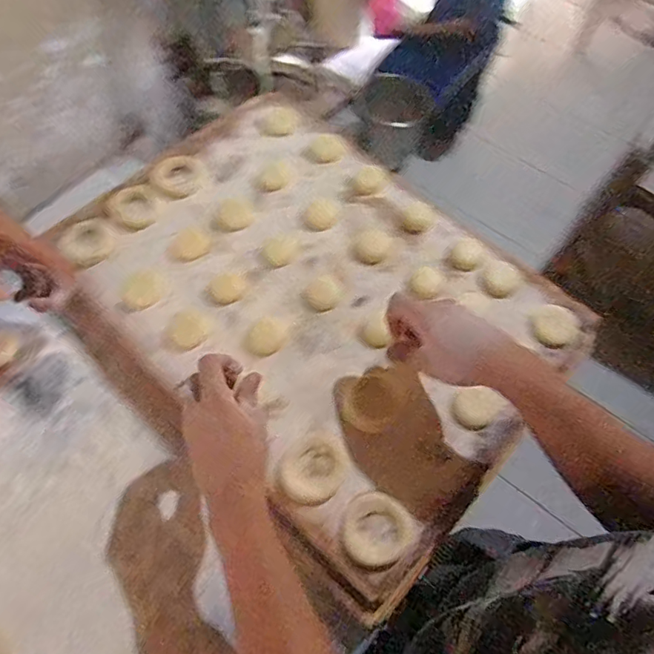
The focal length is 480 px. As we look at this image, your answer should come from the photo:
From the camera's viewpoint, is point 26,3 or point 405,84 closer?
point 26,3

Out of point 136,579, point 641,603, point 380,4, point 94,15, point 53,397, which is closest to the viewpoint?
point 641,603

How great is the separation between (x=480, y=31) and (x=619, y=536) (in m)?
2.144

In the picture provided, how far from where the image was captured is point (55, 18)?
160.8cm

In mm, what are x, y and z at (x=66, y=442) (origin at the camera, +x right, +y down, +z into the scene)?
(-299, 132, 550)

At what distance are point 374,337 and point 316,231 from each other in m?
0.168

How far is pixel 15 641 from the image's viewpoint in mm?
456

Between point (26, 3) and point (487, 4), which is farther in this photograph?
point (487, 4)

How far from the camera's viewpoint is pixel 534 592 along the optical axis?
0.356 meters

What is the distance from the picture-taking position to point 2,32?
1584 millimetres

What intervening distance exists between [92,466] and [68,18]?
1.673m

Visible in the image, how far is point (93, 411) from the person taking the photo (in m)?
0.565

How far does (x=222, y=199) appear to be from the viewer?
2.094ft

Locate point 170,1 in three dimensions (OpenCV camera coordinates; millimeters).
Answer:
(-465, -969, 1431)

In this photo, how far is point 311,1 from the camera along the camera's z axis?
1.767m

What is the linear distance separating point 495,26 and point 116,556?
7.198 feet

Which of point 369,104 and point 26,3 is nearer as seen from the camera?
point 26,3

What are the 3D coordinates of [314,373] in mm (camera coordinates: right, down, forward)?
(-15, 53, 551)

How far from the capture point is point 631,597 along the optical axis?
26.5 centimetres

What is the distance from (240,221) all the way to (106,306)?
0.641ft

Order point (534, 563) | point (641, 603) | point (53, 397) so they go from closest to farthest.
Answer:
point (641, 603), point (534, 563), point (53, 397)

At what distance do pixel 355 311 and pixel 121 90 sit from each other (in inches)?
63.65

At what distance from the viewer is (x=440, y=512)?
0.483 meters
